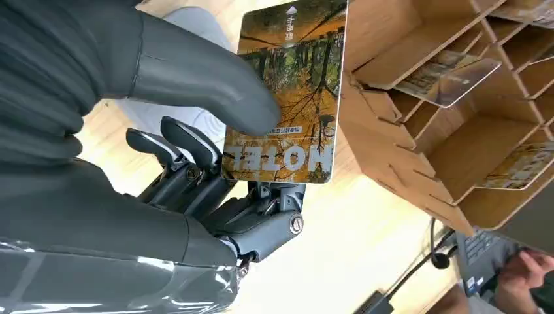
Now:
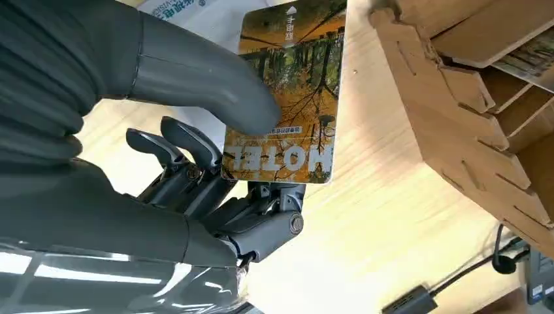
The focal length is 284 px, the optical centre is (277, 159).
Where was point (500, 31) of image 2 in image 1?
[397, 65]
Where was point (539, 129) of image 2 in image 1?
[439, 137]
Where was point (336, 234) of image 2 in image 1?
[297, 247]
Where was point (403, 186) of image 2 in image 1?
[349, 196]
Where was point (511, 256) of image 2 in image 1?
[445, 252]
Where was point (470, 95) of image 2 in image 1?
[384, 110]
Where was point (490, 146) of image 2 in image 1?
[404, 147]
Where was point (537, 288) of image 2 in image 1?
[470, 280]
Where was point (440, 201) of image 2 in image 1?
[381, 207]
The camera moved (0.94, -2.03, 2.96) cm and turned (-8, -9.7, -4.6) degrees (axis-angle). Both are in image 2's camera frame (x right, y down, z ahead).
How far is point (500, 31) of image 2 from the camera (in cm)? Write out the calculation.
Match in image 1: (397, 65)
Lens distortion: small
Corrected for the turn = (397, 65) rotated by (8, 9.7, 4.6) degrees = (479, 20)
Shift in x = 479 - 500 = -21 px
Pixels from centre = 479 - 277 = 202 px
Depth = (focal length · move right - pixels from centre · move ahead) / shift = (284 · 0.94 - 202 · 2.96) / (-21) = (266.96 - 597.92) / (-21) = -330.96 / (-21) = 15.8 cm
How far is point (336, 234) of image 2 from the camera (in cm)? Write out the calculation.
Match in image 1: (297, 247)
Lens distortion: small
Corrected for the turn = (297, 247) rotated by (8, 9.7, 4.6) degrees = (339, 210)
Shift in y = 210 - 234 = -24 px
Pixels from centre = 210 - 159 = 51 px
Depth = (focal length · move down - pixels from centre · move ahead) / shift = (284 · (-2.03) - 51 · 2.96) / (-24) = (-576.52 - 150.96) / (-24) = -727.48 / (-24) = 30.3 cm
